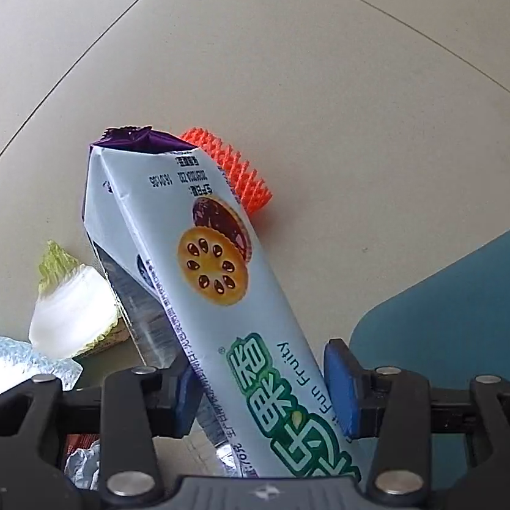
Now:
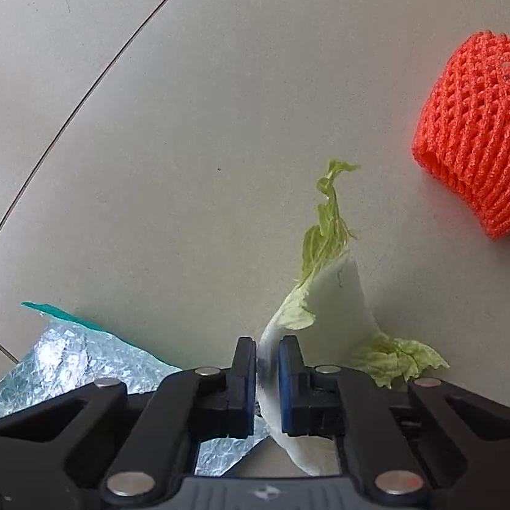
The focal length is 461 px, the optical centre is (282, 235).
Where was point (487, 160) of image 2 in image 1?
hidden
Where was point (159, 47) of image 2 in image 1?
[21, 151]
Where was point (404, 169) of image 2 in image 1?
hidden
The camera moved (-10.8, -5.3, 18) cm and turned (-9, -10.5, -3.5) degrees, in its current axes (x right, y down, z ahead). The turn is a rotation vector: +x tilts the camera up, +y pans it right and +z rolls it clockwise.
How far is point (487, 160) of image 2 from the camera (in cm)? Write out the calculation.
In image 1: hidden, so can't triangulate
Estimated depth: about 20.8 cm
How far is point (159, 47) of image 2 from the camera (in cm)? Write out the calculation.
In image 1: (21, 151)
Lens distortion: too large to triangulate
Estimated depth: about 24.8 cm
